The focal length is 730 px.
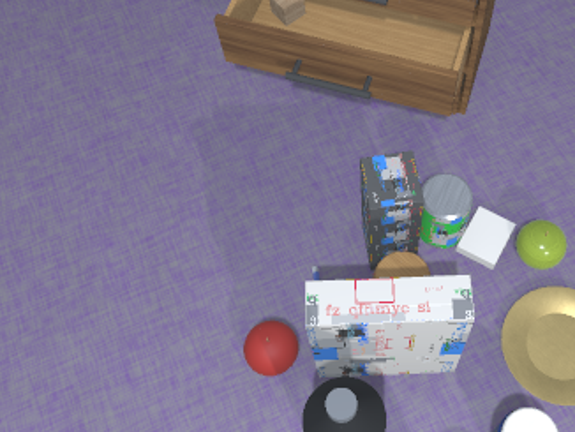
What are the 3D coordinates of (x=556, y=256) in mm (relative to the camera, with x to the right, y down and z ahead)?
(383, 59, 1008)

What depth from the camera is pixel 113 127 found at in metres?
1.25

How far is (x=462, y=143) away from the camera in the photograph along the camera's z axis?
1.16 meters

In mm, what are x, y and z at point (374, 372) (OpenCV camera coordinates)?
(121, 215, 1006)

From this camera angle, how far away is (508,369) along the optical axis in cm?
100.0

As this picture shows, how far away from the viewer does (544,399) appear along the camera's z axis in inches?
37.94

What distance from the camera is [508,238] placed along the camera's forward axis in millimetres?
1076

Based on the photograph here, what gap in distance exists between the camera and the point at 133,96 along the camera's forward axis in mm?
1269

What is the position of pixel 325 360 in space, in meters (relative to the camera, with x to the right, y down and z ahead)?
(0.050, 0.184, 0.944)

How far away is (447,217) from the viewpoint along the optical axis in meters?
0.99

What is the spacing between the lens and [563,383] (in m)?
0.98

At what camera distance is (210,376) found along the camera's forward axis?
1047 mm
